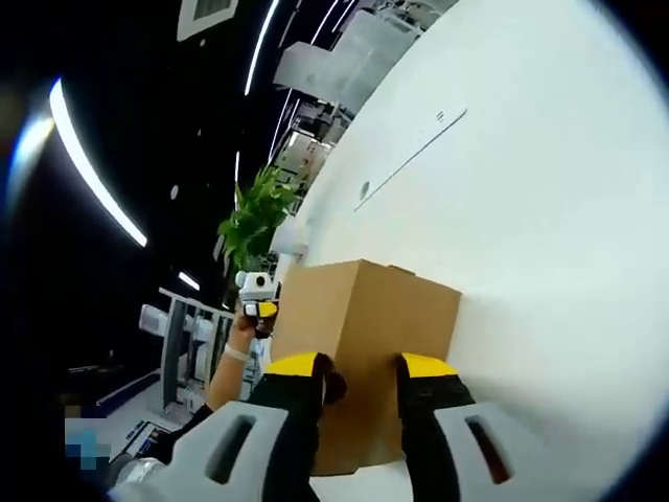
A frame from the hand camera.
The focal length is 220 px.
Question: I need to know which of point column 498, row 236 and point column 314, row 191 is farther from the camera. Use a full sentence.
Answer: Comparing point column 314, row 191 and point column 498, row 236, the more distant object is point column 314, row 191.

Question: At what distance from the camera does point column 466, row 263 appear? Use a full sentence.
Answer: Point column 466, row 263 has a depth from the camera of 163 millimeters.

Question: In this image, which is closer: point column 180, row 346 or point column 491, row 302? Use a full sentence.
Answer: Between point column 180, row 346 and point column 491, row 302, the one that comes first in depth is point column 491, row 302.

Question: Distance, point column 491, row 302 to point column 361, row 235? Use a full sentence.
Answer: Point column 491, row 302 and point column 361, row 235 are 270 millimeters apart.

